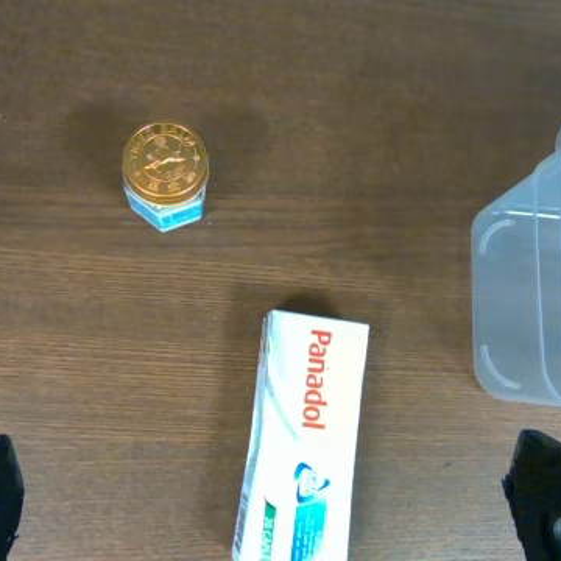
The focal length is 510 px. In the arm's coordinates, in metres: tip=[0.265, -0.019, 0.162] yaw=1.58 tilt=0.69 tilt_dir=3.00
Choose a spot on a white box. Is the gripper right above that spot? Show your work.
White box: at (293, 516)
Going straight down, the gripper lands at: (225, 420)
Error right in the picture ≈ 0.031 m
Error up in the picture ≈ -0.041 m
Picture right, in the arm's axes = (cos(yaw), sin(yaw)) = (cos(1.58), sin(1.58)) = (-0.009, 1.000)
Picture up, in the arm's axes = (-sin(yaw), cos(yaw)) = (-1.000, -0.009)
Move = error right × picture right + error up × picture up = 0.031 × (-0.009, 1.000) + (-0.041) × (-1.000, -0.009) = (0.041, 0.031) m
Target = tip + move = (0.265, -0.019) + (0.041, 0.031) = (0.306, 0.012) m
Distance to move = √(0.041² + 0.031²) = 0.051 m
Lined up (within 0.02 m)? 0.051 ≥ 0.02, so no
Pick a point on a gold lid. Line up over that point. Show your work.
Gold lid: at (165, 161)
Going straight down, the gripper lands at: (225, 420)
Error right in the picture ≈ -0.033 m
Error up in the picture ≈ 0.118 m
Picture right, in the arm's axes = (cos(yaw), sin(yaw)) = (cos(1.58), sin(1.58)) = (-0.009, 1.000)
Picture up, in the arm's axes = (-sin(yaw), cos(yaw)) = (-1.000, -0.009)
Move = error right × picture right + error up × picture up = -0.033 × (-0.009, 1.000) + 0.118 × (-1.000, -0.009) = (-0.118, -0.034) m
Target = tip + move = (0.265, -0.019) + (-0.118, -0.034) = (0.147, -0.053) m
Distance to move = √((-0.118)² + (-0.034)²) = 0.123 m
Lined up before the move (within 0.02 m)? 0.123 ≥ 0.02, so no
